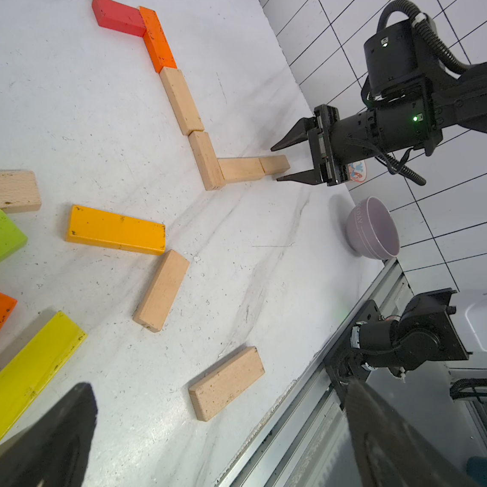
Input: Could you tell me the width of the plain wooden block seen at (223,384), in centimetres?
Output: 3.5 centimetres, roughly.
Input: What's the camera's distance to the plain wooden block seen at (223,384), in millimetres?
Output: Approximately 287 millimetres.
